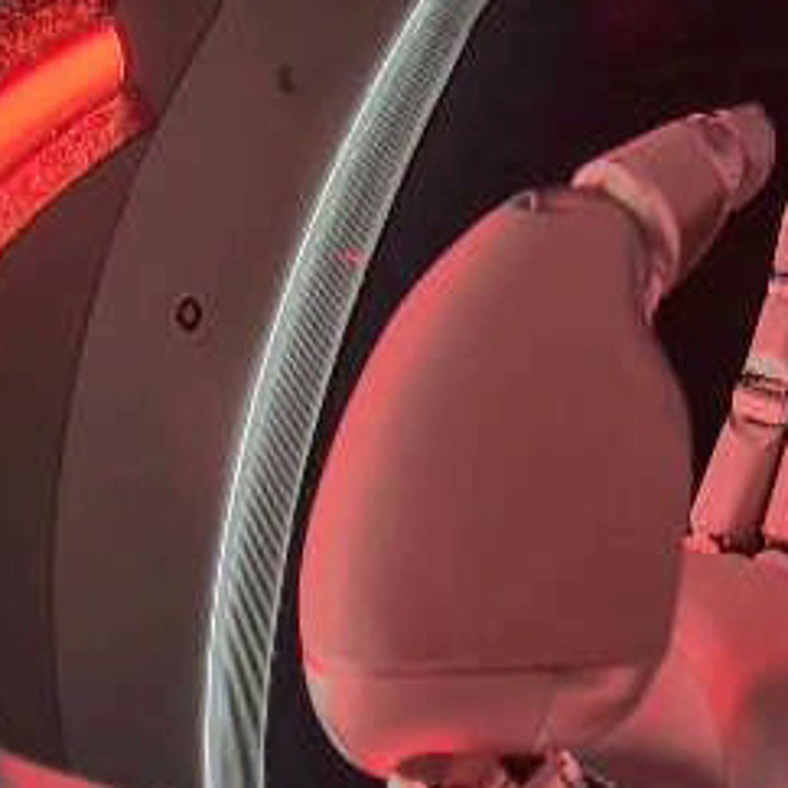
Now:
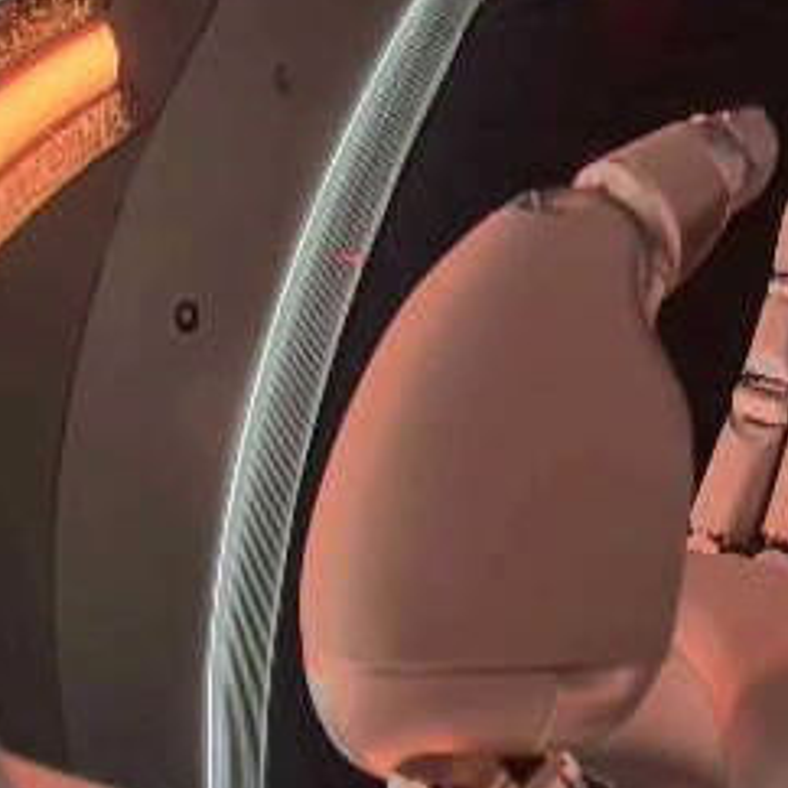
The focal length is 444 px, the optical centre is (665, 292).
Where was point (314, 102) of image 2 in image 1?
[317, 103]
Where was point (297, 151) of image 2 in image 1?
[301, 151]
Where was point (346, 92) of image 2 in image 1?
[350, 93]
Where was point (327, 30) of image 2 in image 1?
[331, 32]
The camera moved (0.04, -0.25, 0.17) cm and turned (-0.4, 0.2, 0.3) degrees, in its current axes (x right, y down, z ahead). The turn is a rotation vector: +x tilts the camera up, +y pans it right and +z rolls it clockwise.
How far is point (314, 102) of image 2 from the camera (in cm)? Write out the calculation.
Same point in image 1: (317, 103)
Lens distortion: too large to triangulate
Depth by eye ≈ 116.6 cm
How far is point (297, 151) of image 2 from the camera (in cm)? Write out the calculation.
Same point in image 1: (301, 151)
Lens distortion: too large to triangulate
Depth by eye ≈ 112.0 cm
